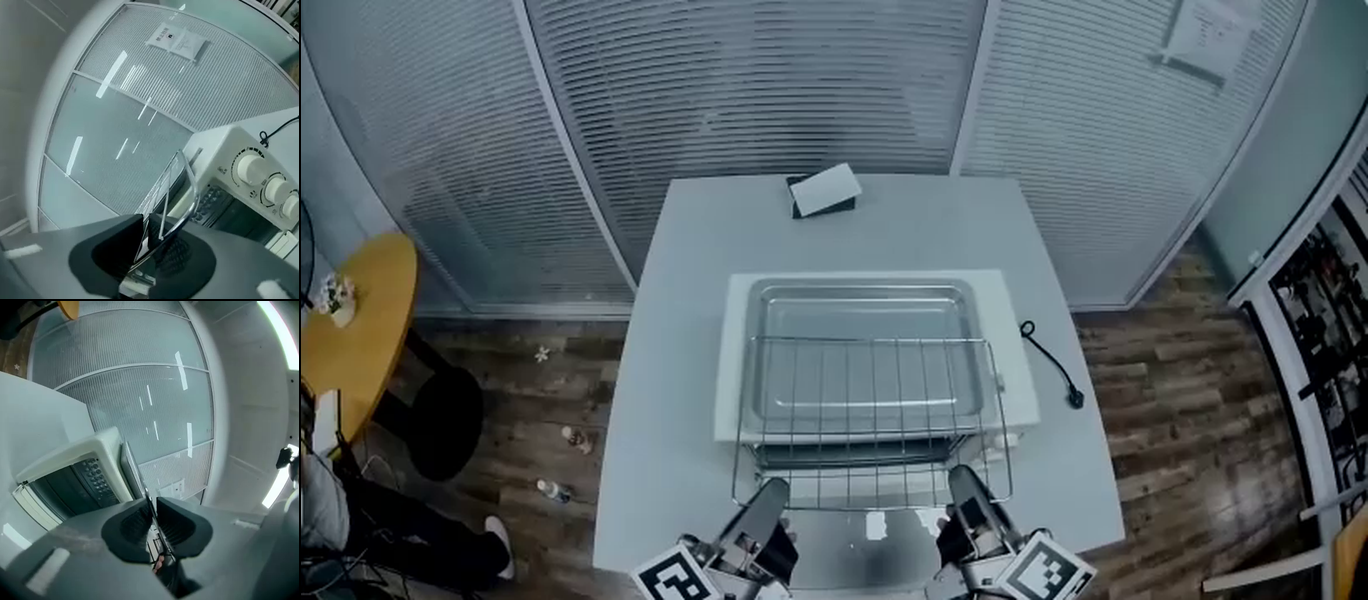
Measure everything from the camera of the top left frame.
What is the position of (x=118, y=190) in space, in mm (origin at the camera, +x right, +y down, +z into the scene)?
(-309, 399, 1082)

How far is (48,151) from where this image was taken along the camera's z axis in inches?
50.41

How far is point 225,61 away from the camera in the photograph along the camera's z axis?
0.756 metres

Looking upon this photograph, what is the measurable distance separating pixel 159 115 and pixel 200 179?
0.849 m

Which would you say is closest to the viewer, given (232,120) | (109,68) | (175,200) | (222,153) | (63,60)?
(222,153)

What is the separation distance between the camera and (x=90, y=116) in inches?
42.53

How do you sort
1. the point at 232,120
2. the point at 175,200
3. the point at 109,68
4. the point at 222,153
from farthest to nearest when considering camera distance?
1. the point at 109,68
2. the point at 232,120
3. the point at 175,200
4. the point at 222,153

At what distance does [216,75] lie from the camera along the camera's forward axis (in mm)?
788

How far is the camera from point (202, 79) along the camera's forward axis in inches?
32.18

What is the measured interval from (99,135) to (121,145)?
25.2cm

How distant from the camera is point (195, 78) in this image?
83.0cm

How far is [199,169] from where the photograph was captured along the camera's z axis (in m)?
0.148

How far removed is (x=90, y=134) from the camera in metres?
1.094

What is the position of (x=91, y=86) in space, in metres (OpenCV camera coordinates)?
(-0.584, -0.653, 1.049)

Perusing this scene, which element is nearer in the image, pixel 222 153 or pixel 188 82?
pixel 222 153

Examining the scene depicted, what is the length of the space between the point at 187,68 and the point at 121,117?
692mm

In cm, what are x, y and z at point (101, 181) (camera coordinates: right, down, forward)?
(-48.9, 32.7, 111.5)

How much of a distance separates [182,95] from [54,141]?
1.538 m

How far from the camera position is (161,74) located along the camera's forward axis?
887 mm

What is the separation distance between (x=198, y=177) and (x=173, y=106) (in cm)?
84.8

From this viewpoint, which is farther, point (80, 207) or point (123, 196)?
point (80, 207)

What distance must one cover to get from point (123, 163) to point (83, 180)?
1.842 ft

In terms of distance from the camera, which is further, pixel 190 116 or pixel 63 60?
pixel 63 60
